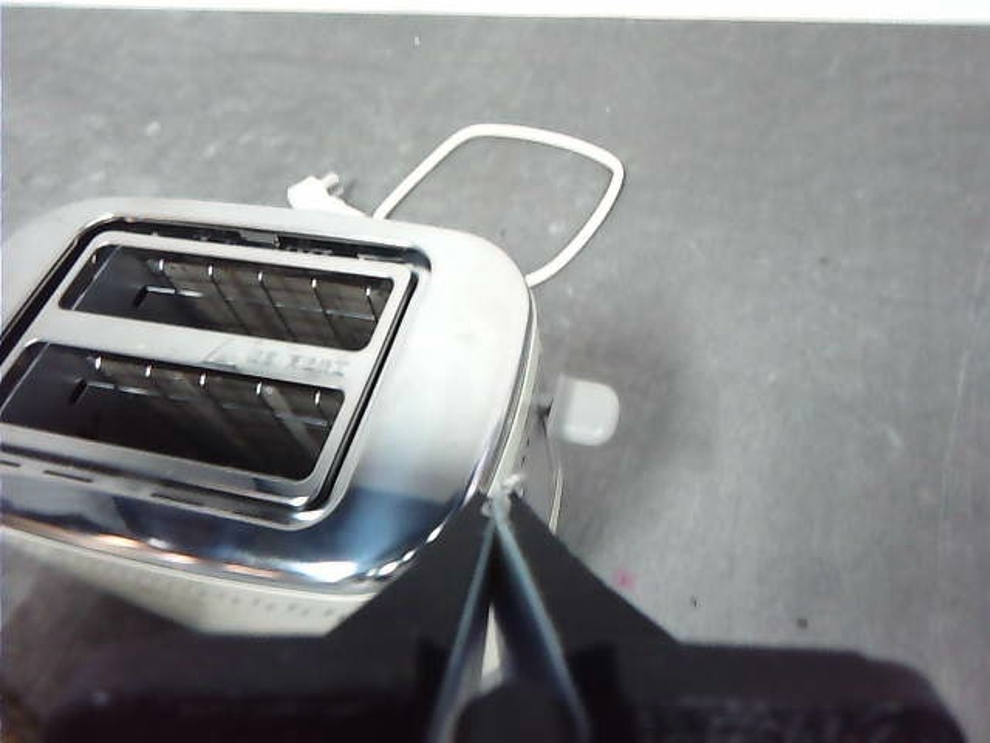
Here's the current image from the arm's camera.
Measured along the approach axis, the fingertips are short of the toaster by 13.8cm.
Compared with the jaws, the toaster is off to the left.
